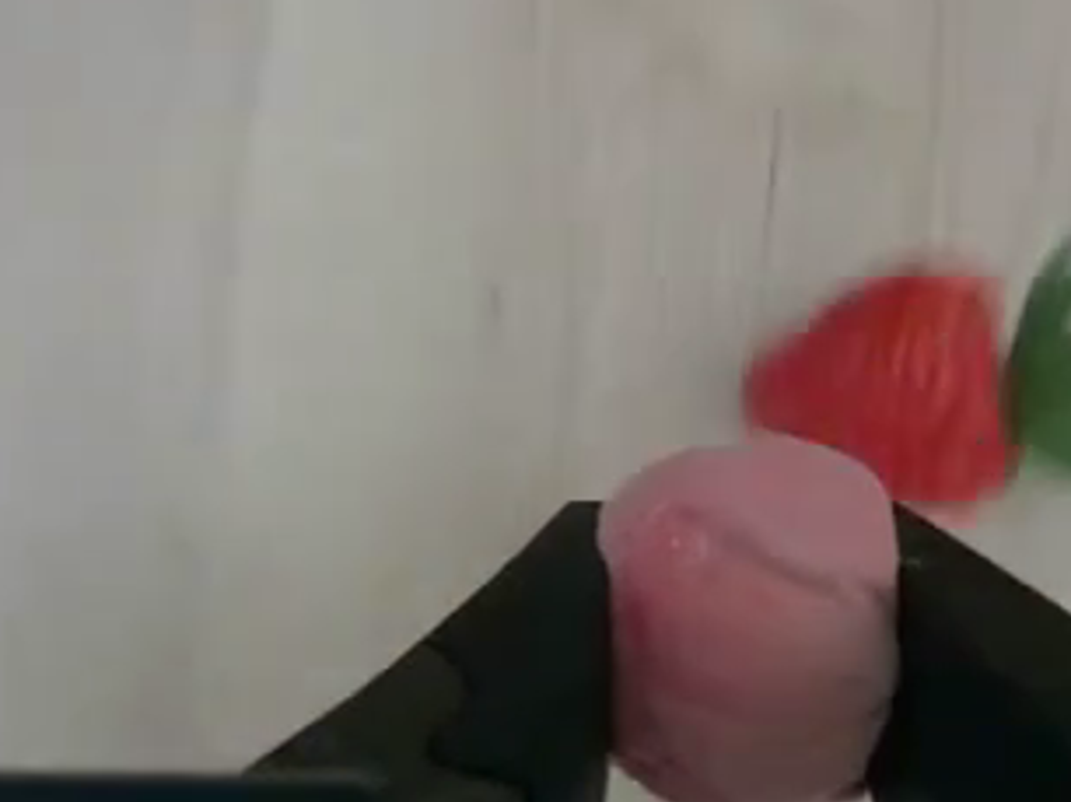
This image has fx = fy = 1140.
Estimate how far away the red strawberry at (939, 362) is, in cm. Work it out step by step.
Physical size ~ 2.8 cm
Endpoints: (922, 267), (964, 501)
Apparent size = sqrt((964 - 922)**2 + (501 - 267)**2) = 238 px
Distance = focal length * physical size / apparent size = 1140 * 2.8 / 238 = 13.4 cm
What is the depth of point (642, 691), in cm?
8.2
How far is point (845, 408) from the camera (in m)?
0.134
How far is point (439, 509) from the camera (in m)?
0.144
